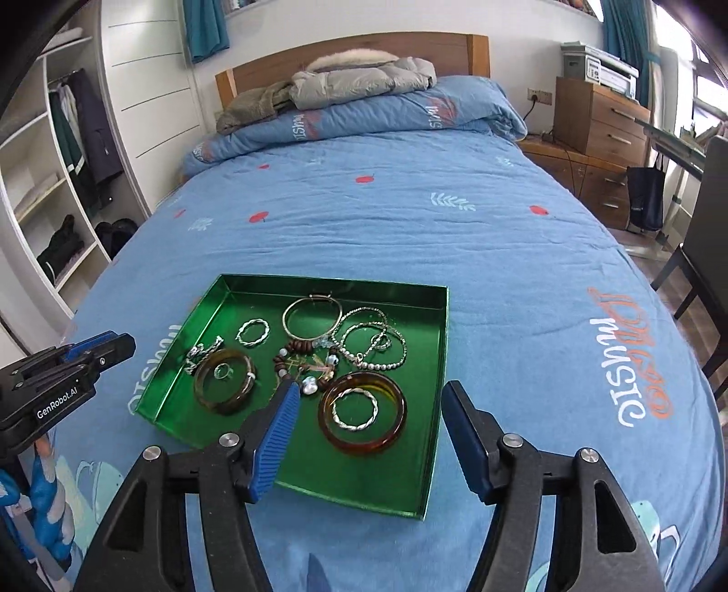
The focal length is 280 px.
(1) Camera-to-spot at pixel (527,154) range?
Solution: Roughly 105.0 cm.
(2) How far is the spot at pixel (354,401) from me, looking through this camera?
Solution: Roughly 24.3 cm from the viewpoint.
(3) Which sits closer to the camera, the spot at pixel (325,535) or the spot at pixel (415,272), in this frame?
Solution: The spot at pixel (325,535) is in front.
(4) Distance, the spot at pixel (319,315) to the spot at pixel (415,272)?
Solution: That's roughly 13.5 cm.
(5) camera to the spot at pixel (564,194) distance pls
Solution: About 54.0 cm.
